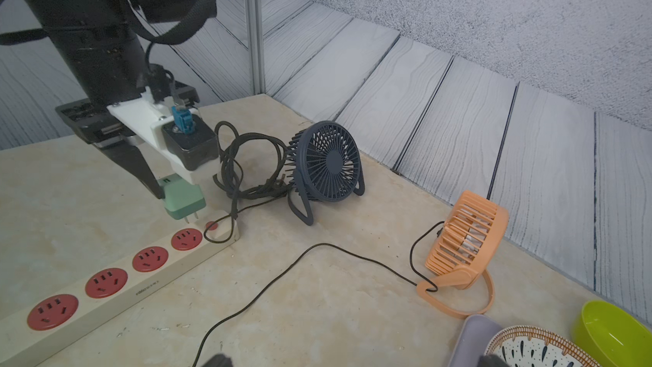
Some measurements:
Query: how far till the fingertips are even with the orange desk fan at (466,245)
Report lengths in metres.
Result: 0.218 metres
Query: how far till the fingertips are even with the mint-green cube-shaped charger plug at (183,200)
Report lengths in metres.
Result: 0.225 metres
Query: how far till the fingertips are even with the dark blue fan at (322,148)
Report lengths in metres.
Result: 0.353 metres
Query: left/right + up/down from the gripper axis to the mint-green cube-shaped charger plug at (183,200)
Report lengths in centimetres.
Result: left: 21.4 centimetres; down: 4.4 centimetres
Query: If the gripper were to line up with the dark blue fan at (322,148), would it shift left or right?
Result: left
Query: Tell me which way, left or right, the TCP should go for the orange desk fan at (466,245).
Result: right
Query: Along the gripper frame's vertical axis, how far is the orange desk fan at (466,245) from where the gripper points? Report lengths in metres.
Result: down: 0.098 metres
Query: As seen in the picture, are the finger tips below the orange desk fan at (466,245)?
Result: yes
